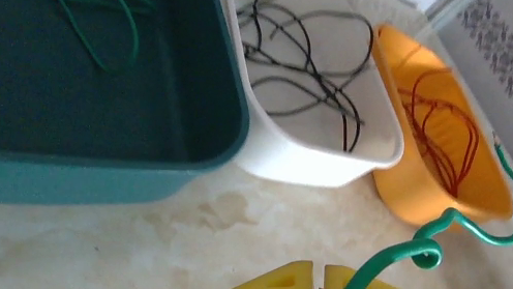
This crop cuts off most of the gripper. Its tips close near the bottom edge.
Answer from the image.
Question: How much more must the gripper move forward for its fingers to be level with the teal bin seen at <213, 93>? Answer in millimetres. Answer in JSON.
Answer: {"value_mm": 187}

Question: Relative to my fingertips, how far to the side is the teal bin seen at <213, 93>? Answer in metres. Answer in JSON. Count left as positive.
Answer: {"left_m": 0.070}

